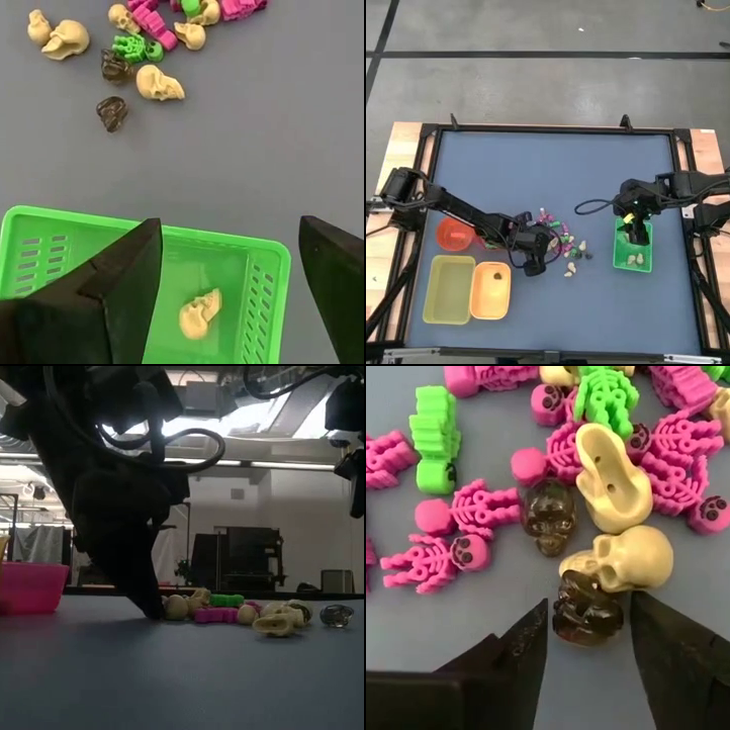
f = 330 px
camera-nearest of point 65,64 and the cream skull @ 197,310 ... the cream skull @ 197,310
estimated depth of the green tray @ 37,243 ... 20.0 cm
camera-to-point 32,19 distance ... 23.7 cm
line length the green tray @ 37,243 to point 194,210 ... 9.9 cm
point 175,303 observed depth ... 21.9 cm
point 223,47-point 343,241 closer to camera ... point 343,241
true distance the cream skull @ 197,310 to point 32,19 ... 22.9 cm
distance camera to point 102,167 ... 23.4 cm
